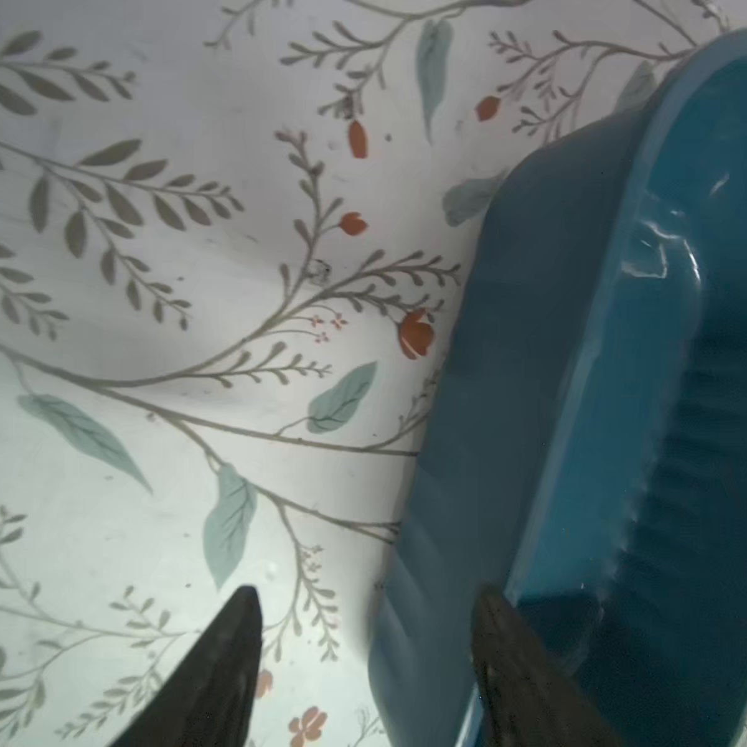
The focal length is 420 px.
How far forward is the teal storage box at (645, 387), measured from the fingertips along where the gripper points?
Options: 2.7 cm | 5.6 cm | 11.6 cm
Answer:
11.6 cm
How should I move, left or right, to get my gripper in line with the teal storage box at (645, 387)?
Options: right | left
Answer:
right
